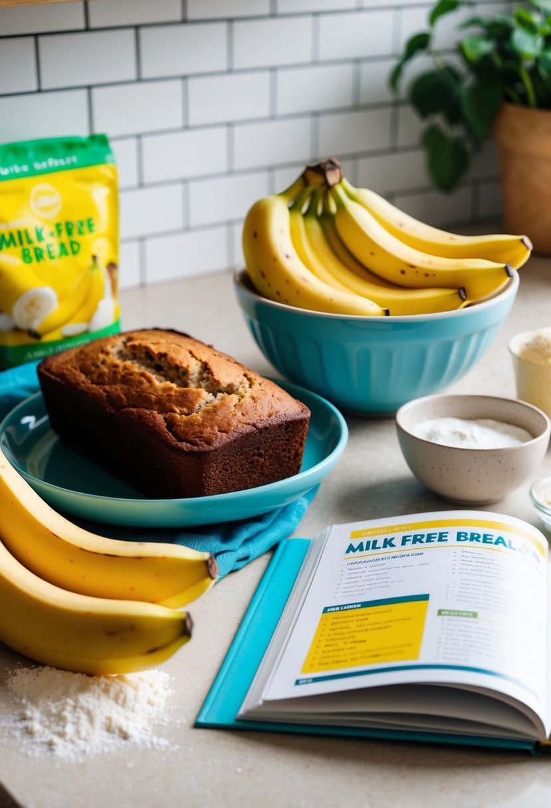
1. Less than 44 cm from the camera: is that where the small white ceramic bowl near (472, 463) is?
no
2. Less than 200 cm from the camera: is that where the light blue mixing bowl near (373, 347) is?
yes
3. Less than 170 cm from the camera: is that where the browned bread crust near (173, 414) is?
yes
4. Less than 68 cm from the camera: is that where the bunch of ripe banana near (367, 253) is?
no
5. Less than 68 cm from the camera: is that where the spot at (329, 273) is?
no
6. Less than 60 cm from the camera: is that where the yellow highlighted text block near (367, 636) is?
no
